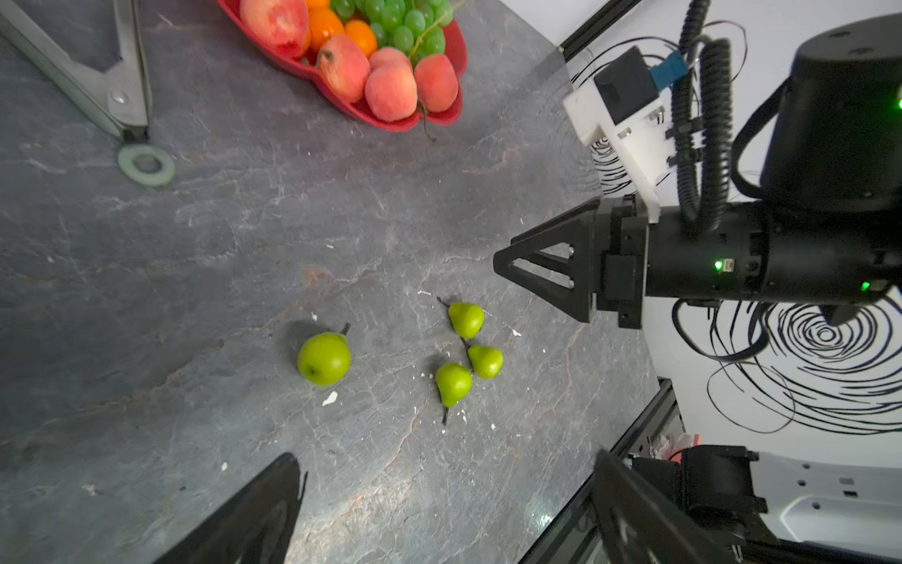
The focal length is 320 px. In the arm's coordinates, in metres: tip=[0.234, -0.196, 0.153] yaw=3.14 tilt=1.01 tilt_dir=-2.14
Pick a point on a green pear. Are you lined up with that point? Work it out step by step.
Green pear: at (468, 316)
Where the gripper would land if lowered straight down: (292, 435)
Offset right in the image ≈ 0.133 m
Offset up in the image ≈ 0.088 m
Image right, in the arm's axes = (cos(yaw), sin(yaw)) = (cos(3.14), sin(3.14)) = (-1.000, 0.002)
Image up, in the arm's axes = (-sin(yaw), cos(yaw)) = (-0.002, -1.000)
Move = offset right * image right + offset up * image up = 0.133 * (-1.000, 0.002) + 0.088 * (-0.002, -1.000) = (-0.133, -0.088) m
New position = tip + move = (0.234, -0.196) + (-0.133, -0.088) = (0.101, -0.284) m
Length of the move = sqrt((-0.133)^2 + (-0.088)^2) = 0.159 m
Lined up (within 0.02 m)? 0.159 >= 0.02, so no
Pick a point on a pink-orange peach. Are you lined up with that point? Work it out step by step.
Pink-orange peach: at (437, 79)
Where the gripper would land if lowered straight down: (292, 435)
Offset right in the image ≈ 0.064 m
Offset up in the image ≈ 0.274 m
Image right, in the arm's axes = (cos(yaw), sin(yaw)) = (cos(3.14), sin(3.14)) = (-1.000, 0.002)
Image up, in the arm's axes = (-sin(yaw), cos(yaw)) = (-0.002, -1.000)
Move = offset right * image right + offset up * image up = 0.064 * (-1.000, 0.002) + 0.274 * (-0.002, -1.000) = (-0.065, -0.274) m
New position = tip + move = (0.234, -0.196) + (-0.065, -0.274) = (0.169, -0.470) m
Length of the move = sqrt((-0.065)^2 + (-0.274)^2) = 0.282 m
Lined up (within 0.02 m)? 0.282 >= 0.02, so no
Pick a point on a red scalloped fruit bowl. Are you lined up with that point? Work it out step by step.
Red scalloped fruit bowl: at (449, 116)
Where the gripper would land if lowered straight down: (292, 435)
Offset right in the image ≈ 0.087 m
Offset up in the image ≈ 0.258 m
Image right, in the arm's axes = (cos(yaw), sin(yaw)) = (cos(3.14), sin(3.14)) = (-1.000, 0.002)
Image up, in the arm's axes = (-sin(yaw), cos(yaw)) = (-0.002, -1.000)
Move = offset right * image right + offset up * image up = 0.087 * (-1.000, 0.002) + 0.258 * (-0.002, -1.000) = (-0.088, -0.258) m
New position = tip + move = (0.234, -0.196) + (-0.088, -0.258) = (0.146, -0.454) m
Length of the move = sqrt((-0.088)^2 + (-0.258)^2) = 0.273 m
Lined up (within 0.02 m)? 0.273 >= 0.02, so no
